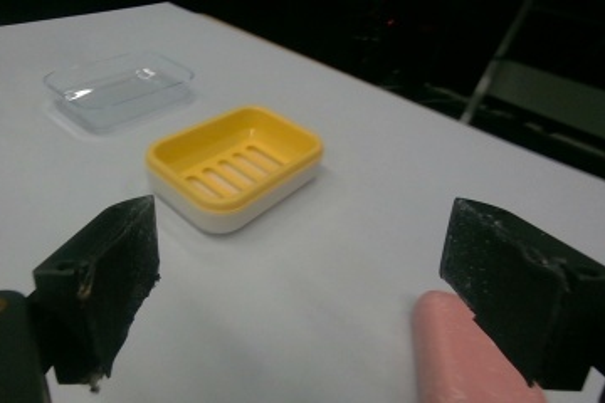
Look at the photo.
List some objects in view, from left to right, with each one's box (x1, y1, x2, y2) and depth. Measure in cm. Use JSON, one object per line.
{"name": "clear plastic tray", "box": [44, 52, 193, 133], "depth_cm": 40.2}
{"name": "yellow soap dish", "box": [146, 106, 323, 233], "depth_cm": 30.1}
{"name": "pink soap bar", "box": [413, 290, 546, 403], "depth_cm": 18.1}

